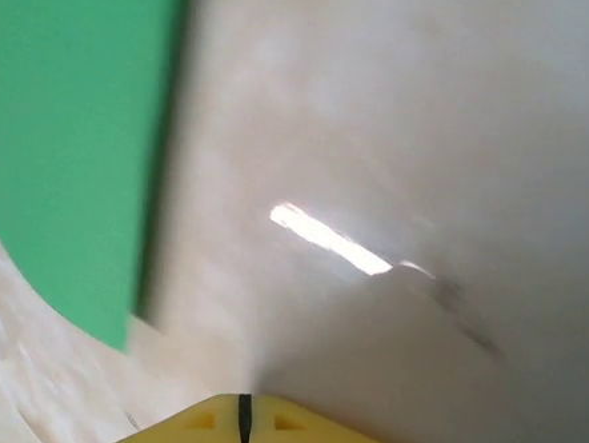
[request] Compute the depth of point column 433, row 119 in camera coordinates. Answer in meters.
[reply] approx. 0.065 meters
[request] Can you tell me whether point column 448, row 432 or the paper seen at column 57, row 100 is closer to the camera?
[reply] point column 448, row 432
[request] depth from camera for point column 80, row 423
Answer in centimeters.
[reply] approx. 13.5 centimeters
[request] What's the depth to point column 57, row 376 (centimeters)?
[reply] approx. 13.7 centimeters
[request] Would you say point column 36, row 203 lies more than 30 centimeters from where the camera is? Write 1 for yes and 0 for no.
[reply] 0
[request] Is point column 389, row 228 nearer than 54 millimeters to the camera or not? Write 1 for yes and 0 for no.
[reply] 0
